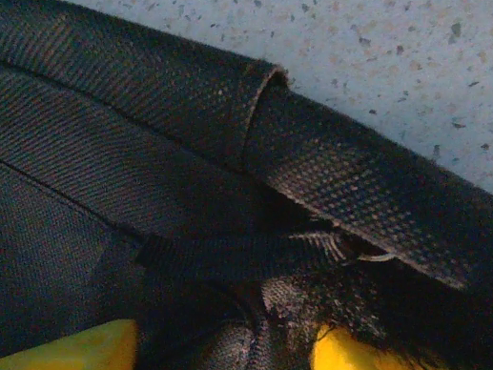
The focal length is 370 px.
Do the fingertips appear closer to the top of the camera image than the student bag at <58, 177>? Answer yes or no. No.
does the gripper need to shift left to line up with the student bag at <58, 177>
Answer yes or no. yes
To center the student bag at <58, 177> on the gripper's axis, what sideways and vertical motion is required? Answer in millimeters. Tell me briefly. Shift 53 mm left and 26 mm up.
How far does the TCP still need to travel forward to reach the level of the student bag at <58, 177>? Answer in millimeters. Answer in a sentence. Along the gripper's pointing direction, the student bag at <58, 177> lies ahead of the fingertips by 41 mm.
